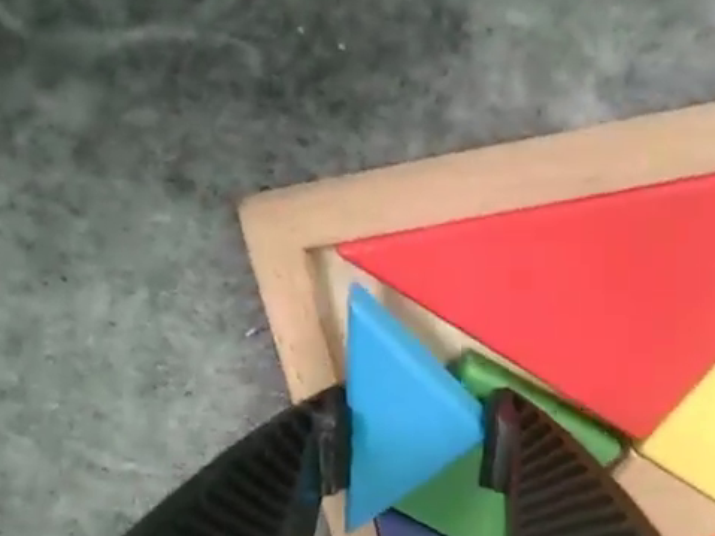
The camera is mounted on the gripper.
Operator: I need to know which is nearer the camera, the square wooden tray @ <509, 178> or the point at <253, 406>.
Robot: the square wooden tray @ <509, 178>
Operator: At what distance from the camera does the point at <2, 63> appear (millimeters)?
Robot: 108 millimetres
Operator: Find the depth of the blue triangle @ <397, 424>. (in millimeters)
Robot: 116 millimetres
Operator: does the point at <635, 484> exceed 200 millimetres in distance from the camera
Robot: no
